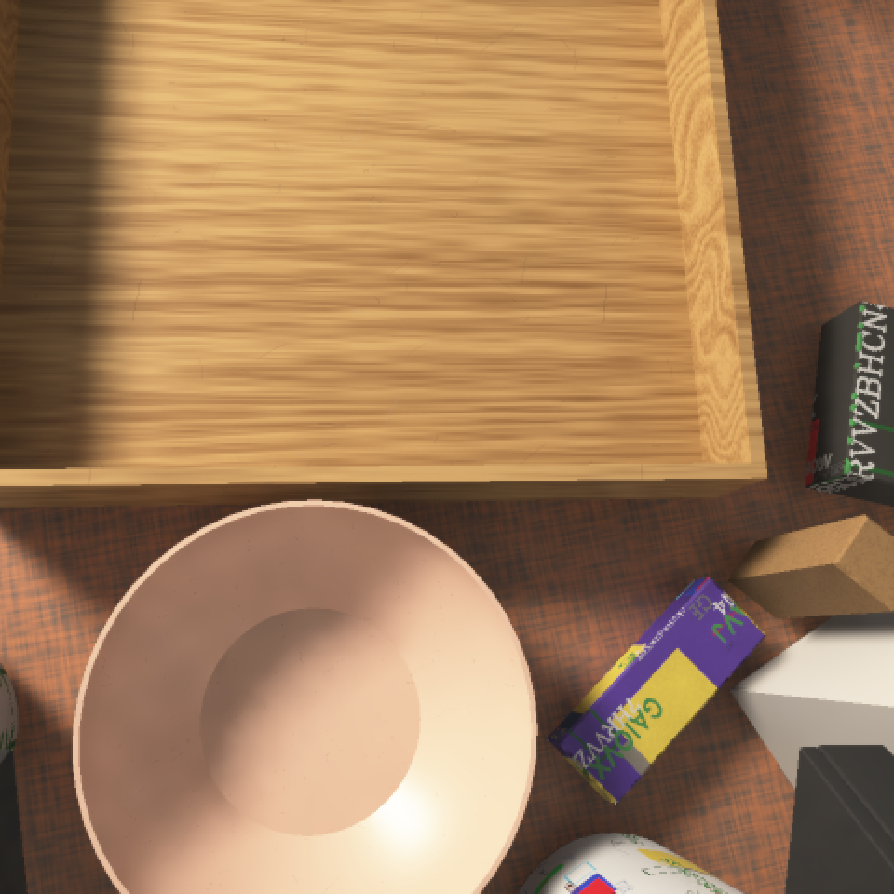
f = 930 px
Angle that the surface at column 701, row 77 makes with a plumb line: 1 degree
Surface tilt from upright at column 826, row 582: 0 degrees
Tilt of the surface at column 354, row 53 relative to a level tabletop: 0 degrees
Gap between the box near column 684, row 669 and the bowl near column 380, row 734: 0.8in
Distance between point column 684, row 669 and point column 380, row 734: 3.7in
